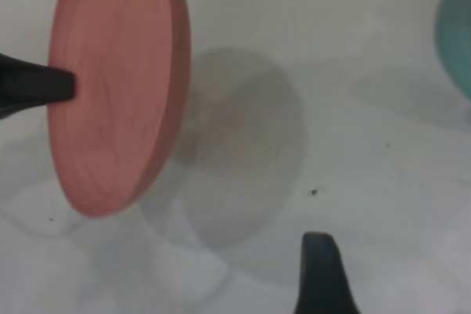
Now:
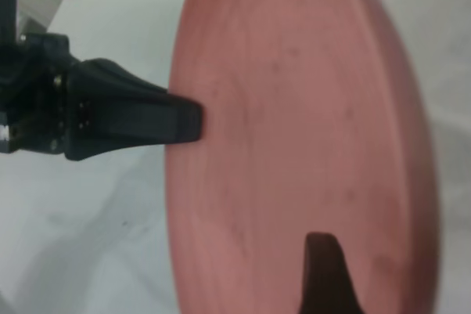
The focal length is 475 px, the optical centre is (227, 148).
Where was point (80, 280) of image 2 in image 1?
[1, 279]
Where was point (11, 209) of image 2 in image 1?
out of view
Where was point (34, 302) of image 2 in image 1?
out of view
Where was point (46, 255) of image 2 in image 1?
out of view
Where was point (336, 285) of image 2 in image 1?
on the gripper
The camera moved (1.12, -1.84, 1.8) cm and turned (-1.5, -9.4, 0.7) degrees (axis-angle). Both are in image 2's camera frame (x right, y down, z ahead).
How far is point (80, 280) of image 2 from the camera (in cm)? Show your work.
Match in image 1: (1, 279)
Lens distortion: small
Corrected for the turn = (1, 279) rotated by (1.5, 9.4, -0.7) degrees = (93, 260)
Parallax in y = 260 - 280 = -20 px
Pixels from centre = 260 - 148 = 112 px
Depth = (focal length * move down - pixels from centre * move ahead) / parallax = (475 * (-1.84) - 112 * 1.8) / (-20) = (-874 - 201.6) / (-20) = -1075.6 / (-20) = 53.8 cm
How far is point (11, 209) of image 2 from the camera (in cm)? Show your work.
Match in image 1: out of view, so can't triangulate
Estimated depth ≈ 70.0 cm
